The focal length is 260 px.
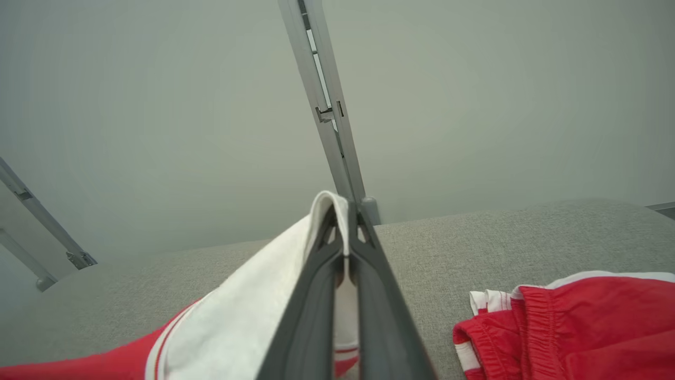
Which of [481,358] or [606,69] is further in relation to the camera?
[606,69]

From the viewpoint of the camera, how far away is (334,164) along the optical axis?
0.61 meters

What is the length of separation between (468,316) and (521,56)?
0.46 m

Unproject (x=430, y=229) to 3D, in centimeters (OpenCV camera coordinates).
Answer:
(12.6, 5.7, 35.3)

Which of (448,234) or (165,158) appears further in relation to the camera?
(165,158)

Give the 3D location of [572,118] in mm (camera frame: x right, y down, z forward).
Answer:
(458, -135, 489)

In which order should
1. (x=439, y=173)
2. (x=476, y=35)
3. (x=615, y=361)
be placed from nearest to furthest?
(x=615, y=361) → (x=476, y=35) → (x=439, y=173)

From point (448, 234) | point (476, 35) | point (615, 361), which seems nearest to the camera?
point (615, 361)

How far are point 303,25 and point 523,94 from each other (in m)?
0.43

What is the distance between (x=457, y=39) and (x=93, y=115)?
79.5 centimetres

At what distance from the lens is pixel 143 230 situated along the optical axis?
75.2 centimetres

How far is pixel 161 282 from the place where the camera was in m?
0.37

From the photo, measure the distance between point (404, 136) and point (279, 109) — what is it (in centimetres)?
27.6

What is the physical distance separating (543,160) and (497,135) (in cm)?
12.1

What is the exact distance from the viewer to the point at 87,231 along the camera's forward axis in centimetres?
77.9

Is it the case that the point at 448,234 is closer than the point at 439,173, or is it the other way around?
the point at 448,234

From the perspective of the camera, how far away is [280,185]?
2.132ft

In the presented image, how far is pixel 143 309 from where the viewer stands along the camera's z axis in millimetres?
331

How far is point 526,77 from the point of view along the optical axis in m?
0.47

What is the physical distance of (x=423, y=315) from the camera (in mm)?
238

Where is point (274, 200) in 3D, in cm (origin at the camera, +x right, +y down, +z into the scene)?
(-16.6, 3.4, 67.5)

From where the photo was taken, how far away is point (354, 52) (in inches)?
19.15

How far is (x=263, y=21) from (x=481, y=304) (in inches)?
21.47
